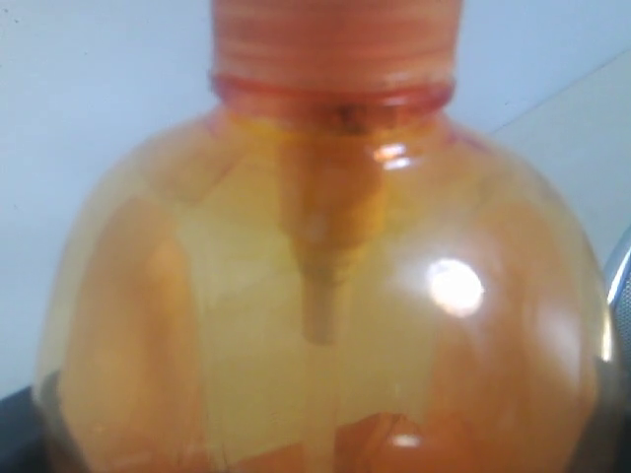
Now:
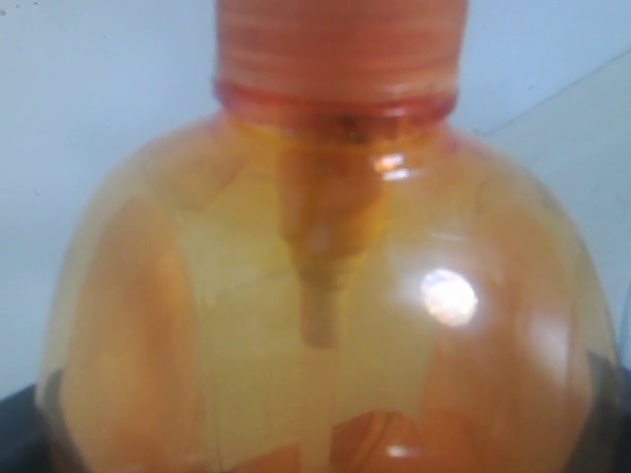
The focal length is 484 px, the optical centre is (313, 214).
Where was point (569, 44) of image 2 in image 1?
[544, 56]
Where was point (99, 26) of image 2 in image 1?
[80, 40]
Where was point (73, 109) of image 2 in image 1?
[55, 123]
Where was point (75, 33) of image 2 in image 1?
[56, 48]
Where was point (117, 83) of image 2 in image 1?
[99, 96]
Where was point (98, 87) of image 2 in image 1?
[79, 100]
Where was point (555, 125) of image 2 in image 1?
[532, 135]
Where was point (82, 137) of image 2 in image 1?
[64, 150]
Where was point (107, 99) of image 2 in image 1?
[89, 112]
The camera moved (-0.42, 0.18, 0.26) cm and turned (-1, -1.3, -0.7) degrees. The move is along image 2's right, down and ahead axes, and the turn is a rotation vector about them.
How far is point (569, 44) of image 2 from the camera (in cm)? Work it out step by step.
Match in image 1: (544, 56)
Lens distortion: small
Without the rotation = (544, 56) rotated by (1, 1.3, 0.7) degrees = (561, 48)
Parallax in x = 561 - 569 = -8 px, too small to triangulate
Depth ≈ 36.3 cm
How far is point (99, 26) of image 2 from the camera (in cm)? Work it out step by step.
Match in image 1: (80, 40)
Lens distortion: small
Without the rotation = (80, 40) rotated by (1, 1.3, 0.7) degrees = (94, 30)
Parallax in x = 94 - 99 = -5 px, too small to triangulate
Depth ≈ 33.8 cm
